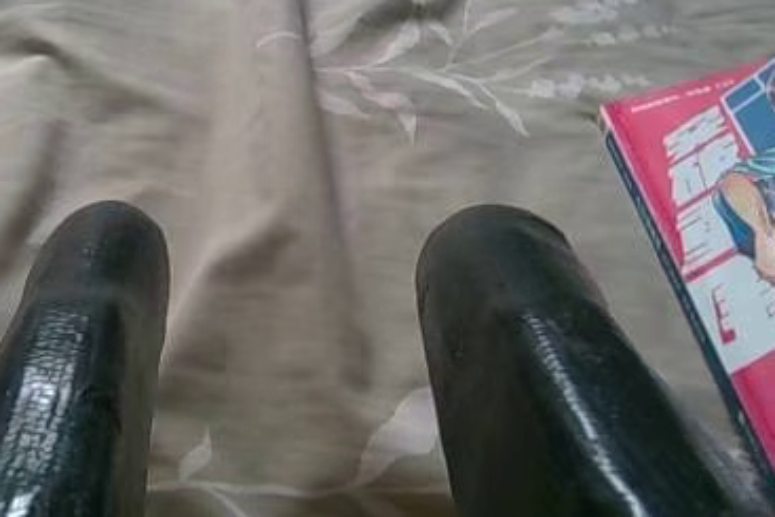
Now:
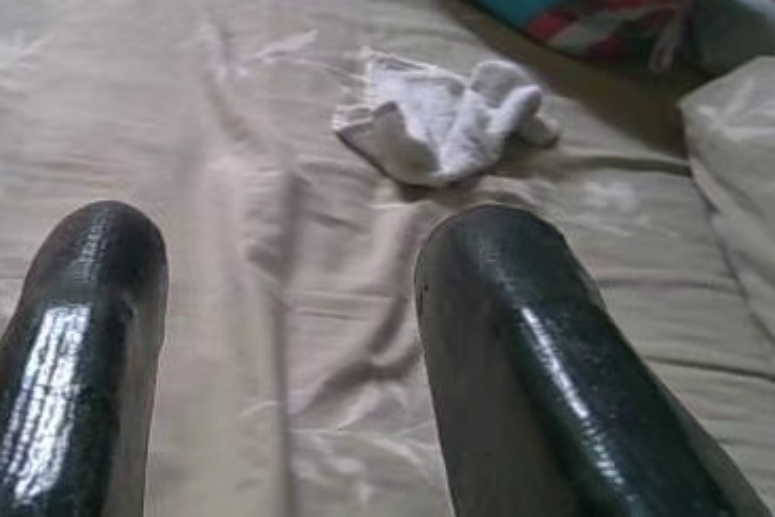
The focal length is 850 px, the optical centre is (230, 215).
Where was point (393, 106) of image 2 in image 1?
out of view
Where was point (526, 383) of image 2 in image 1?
on the gripper
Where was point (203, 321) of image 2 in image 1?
out of view
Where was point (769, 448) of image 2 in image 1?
out of view
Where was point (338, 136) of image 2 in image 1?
out of view
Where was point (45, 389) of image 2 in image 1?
on the gripper
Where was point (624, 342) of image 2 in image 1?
on the gripper
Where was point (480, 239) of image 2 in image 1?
on the gripper
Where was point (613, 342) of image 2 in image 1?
on the gripper
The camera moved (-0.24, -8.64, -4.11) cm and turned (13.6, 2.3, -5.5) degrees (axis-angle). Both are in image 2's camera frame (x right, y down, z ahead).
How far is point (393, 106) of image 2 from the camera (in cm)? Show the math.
Same point in image 1: out of view, so can't triangulate
Depth by eye: about 66.0 cm
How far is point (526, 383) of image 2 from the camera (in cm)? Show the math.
Same point in image 1: it moves with the camera, so can't triangulate
Depth by eye: about 7.0 cm
